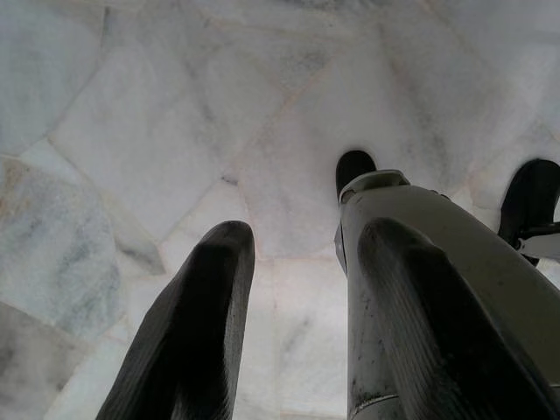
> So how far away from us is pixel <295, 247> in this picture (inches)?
About 25.2 inches.
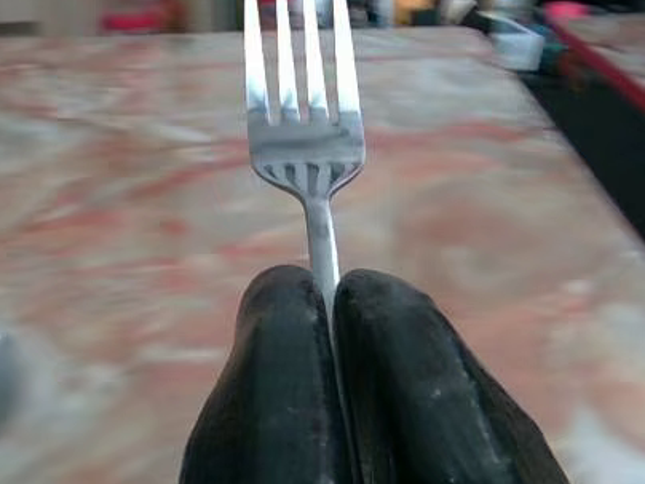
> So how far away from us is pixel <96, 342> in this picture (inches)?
About 11.0 inches.
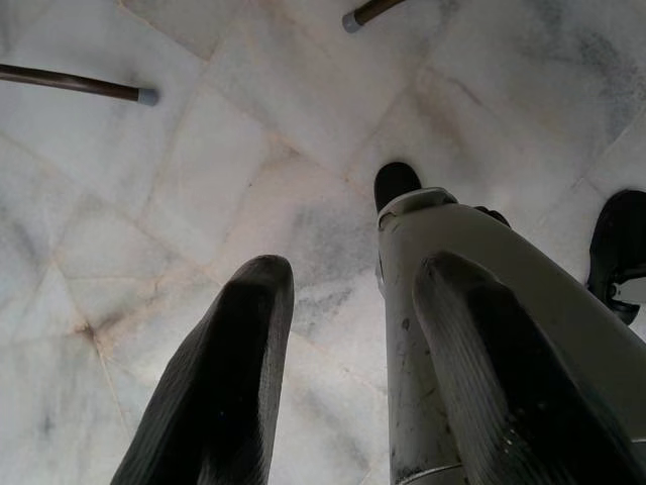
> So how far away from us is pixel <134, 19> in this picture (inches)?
About 23.9 inches.
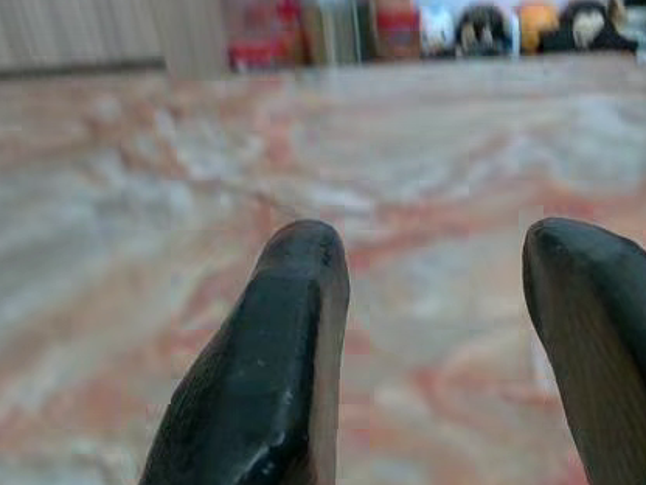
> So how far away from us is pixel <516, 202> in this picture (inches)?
About 17.0 inches.
